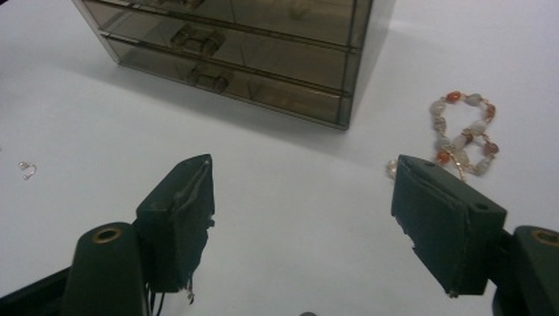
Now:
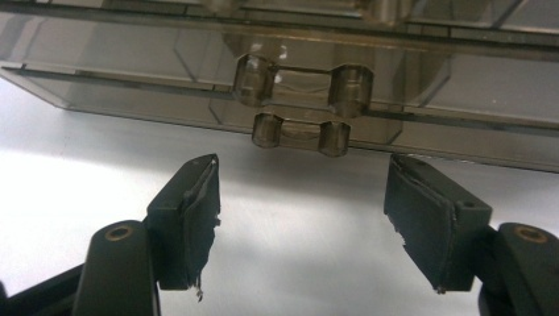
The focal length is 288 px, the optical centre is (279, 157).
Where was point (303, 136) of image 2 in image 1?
[209, 83]
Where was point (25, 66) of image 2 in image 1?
[110, 34]
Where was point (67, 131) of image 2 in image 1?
[114, 73]
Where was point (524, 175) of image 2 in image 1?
[314, 126]
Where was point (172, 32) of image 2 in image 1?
[156, 18]
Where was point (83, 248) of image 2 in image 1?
[97, 118]
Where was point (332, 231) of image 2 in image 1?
[211, 132]
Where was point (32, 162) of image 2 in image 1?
[93, 82]
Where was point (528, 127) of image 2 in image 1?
[287, 81]
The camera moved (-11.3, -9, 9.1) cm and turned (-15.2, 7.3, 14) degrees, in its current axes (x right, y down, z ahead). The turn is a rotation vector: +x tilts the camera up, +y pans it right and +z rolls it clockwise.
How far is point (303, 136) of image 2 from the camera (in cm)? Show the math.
In image 1: (209, 83)
Lens distortion: small
With the camera's turn undone = (209, 83) rotated by (15.2, -7.3, -14) degrees = (130, 16)
Parallax in x = 130 - 303 = -173 px
Pixels from centre = 130 - 279 = -149 px
Depth = (focal length * move right - pixels from centre * move ahead) / parallax = (288 * (-11.3) - (-149) * 9.1) / (-173) = (-3254.4 - (-1355.9)) / (-173) = -1898.5 / (-173) = 11.0 cm
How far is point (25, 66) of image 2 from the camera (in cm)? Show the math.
In image 1: (110, 34)
Lens distortion: small
With the camera's turn undone = (110, 34) rotated by (15.2, -7.3, -14) degrees = (-20, -24)
Parallax in y = -24 - 66 = -90 px
Pixels from centre = -24 - 157 = -181 px
Depth = (focal length * move down - pixels from centre * move ahead) / parallax = (288 * (-9) - (-181) * 9.1) / (-90) = (-2592 - (-1647.1)) / (-90) = -944.9 / (-90) = 10.5 cm
